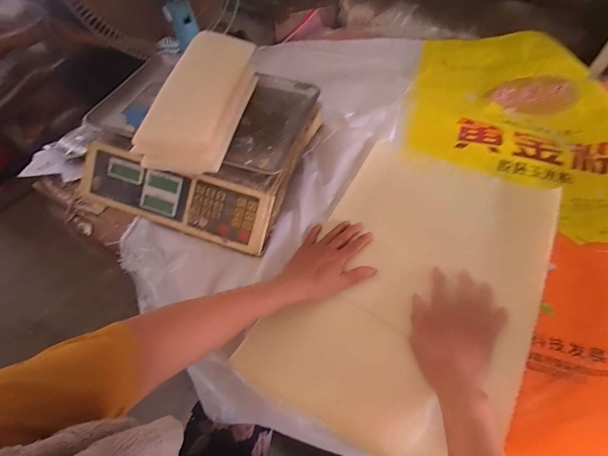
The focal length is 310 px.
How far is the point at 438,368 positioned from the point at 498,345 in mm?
94

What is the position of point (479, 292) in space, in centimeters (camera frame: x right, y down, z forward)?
(24.4, 9.0, 43.8)

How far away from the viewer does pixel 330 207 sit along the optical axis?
0.552m

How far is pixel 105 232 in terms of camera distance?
2.345 feet

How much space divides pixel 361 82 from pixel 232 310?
576 mm

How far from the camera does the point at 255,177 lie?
19.06 inches

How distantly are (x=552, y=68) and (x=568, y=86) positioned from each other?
0.060 metres

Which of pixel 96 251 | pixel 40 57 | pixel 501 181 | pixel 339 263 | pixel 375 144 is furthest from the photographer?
pixel 40 57

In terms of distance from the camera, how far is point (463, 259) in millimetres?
474

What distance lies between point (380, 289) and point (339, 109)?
38.0 centimetres

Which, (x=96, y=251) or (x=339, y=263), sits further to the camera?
(x=96, y=251)

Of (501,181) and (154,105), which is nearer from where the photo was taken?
(154,105)

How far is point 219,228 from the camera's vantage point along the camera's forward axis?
493 mm

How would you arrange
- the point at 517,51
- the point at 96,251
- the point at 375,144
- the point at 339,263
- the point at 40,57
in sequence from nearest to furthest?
the point at 339,263 → the point at 375,144 → the point at 517,51 → the point at 96,251 → the point at 40,57

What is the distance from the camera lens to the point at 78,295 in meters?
1.122

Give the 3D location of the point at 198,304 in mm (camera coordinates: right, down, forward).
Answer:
(-127, 92, 379)

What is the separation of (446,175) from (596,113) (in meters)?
0.304

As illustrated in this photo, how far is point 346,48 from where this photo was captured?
825mm

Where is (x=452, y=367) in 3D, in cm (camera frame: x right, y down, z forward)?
(17.2, 16.0, 36.2)

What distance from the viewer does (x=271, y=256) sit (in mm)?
481

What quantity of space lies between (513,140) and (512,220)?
0.573 feet

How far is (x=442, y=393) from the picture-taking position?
0.340 m
